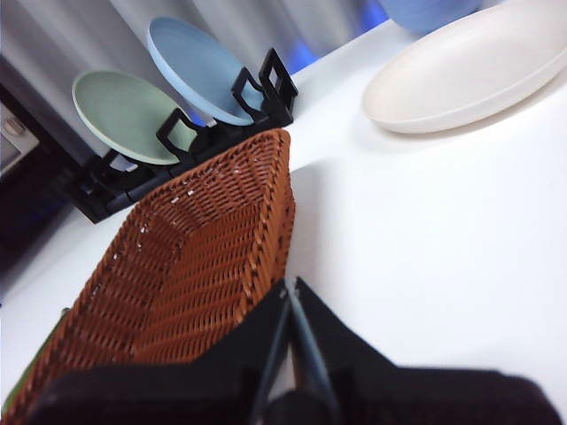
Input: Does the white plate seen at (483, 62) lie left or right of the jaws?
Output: right
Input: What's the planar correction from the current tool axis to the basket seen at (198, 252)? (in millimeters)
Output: 90 millimeters left, 107 millimeters down
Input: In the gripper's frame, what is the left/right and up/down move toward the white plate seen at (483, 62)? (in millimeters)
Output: 188 millimeters right, 66 millimeters up
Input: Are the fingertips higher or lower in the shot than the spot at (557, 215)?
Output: lower
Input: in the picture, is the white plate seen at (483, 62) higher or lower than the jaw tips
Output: higher
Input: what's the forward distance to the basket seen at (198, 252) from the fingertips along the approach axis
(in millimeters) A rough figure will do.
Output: 234 millimeters
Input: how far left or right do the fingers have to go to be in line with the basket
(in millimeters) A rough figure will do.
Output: 90 millimeters left
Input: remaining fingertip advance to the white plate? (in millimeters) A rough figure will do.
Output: 301 millimeters
